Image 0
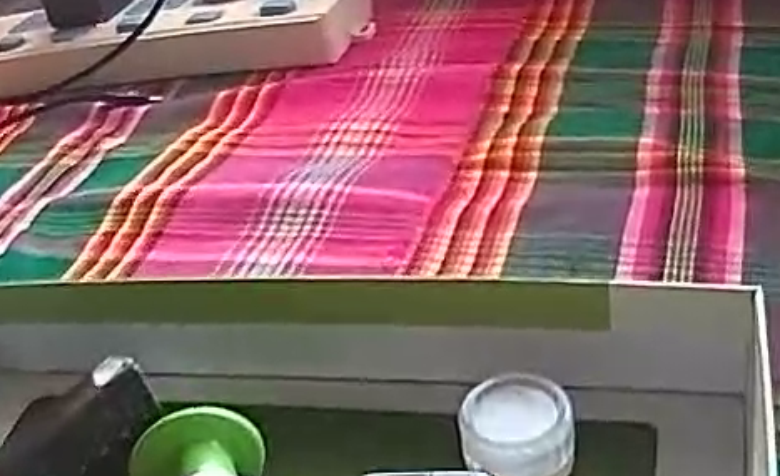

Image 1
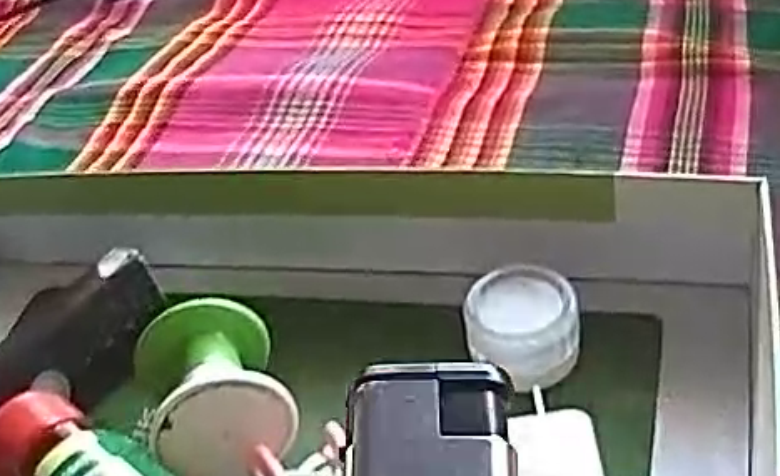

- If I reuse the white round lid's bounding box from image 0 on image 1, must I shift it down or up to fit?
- up
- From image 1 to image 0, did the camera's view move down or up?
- up
